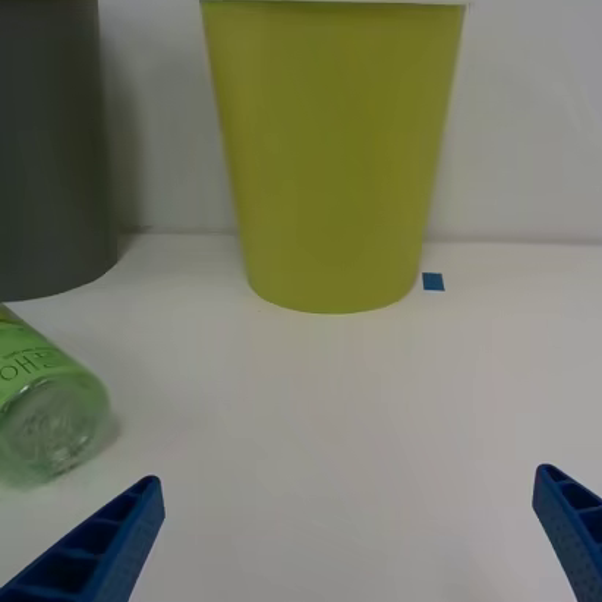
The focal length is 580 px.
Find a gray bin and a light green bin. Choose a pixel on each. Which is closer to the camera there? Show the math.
Gray bin: at (51, 142), depth: about 44.7 cm
Light green bin: at (333, 151), depth: about 39.9 cm
Depths: 39.9 < 44.7
Closer: light green bin
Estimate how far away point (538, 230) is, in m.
0.623
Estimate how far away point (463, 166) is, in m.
0.589
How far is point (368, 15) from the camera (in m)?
0.348
